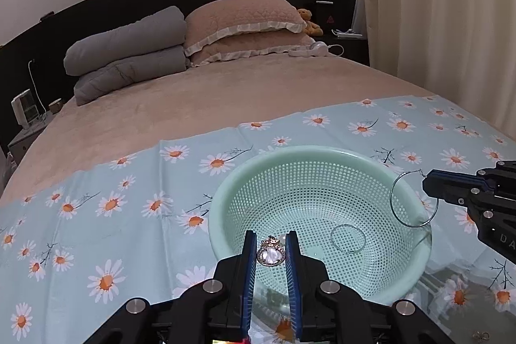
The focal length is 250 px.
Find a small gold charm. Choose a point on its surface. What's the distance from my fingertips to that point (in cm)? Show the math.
Where the fingertips would meet: pixel (268, 242), depth ≈ 13.1 cm
Small gold charm: pixel (270, 254), depth ≈ 11.9 cm
Ahead = object depth - fingertip depth = 11.9 - 13.1 = -1.2 cm
Right of the fingertips ≈ 0.1 cm
Down from the fingertips ≈ 0.3 cm
Straight-line distance = √(ahead² + right² + down²) = √((-1.2)² + 0.1² + 0.3²) = 1.2 cm
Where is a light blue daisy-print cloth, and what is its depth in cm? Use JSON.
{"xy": [122, 230], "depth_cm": 30.3}
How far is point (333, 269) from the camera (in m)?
0.248
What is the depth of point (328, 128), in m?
0.489
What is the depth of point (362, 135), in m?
0.467
